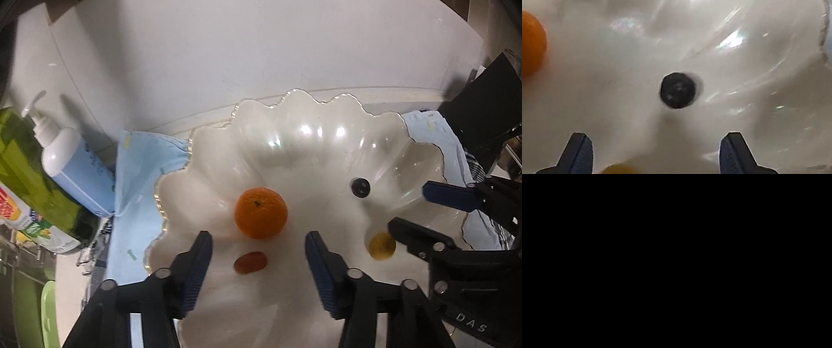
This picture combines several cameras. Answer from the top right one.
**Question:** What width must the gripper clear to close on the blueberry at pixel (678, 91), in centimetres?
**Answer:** 2.3cm, roughly.

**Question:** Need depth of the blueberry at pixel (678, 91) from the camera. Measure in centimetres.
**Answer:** The camera is 18.5cm from the blueberry at pixel (678, 91).

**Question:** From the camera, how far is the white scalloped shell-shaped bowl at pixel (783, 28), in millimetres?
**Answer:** About 172mm from the camera.

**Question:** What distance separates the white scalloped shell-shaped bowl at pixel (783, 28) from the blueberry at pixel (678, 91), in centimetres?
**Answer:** Around 7.0cm, point to point.

